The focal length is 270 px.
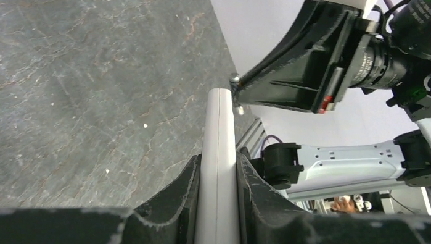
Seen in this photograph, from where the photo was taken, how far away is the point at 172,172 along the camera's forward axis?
1.395 feet

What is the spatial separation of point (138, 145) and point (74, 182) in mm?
107

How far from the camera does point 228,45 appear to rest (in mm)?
807

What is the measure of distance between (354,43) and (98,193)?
308mm

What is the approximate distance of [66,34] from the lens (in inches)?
12.70

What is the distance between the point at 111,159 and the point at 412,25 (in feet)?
1.169

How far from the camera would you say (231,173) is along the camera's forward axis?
114 mm

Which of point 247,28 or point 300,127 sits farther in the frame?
point 300,127

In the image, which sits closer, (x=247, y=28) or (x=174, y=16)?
(x=174, y=16)

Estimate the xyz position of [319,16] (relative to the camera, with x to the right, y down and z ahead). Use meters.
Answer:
(0.099, -0.101, 0.252)

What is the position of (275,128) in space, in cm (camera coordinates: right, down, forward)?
(19.7, 2.2, 86.1)

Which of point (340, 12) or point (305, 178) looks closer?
point (340, 12)

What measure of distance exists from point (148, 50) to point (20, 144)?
258 mm

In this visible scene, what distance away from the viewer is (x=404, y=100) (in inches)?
12.12

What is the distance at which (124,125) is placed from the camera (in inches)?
14.37

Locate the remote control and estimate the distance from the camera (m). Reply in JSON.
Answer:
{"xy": [220, 118], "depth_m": 0.148}

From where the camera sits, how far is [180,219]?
65 millimetres

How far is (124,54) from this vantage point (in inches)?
15.71
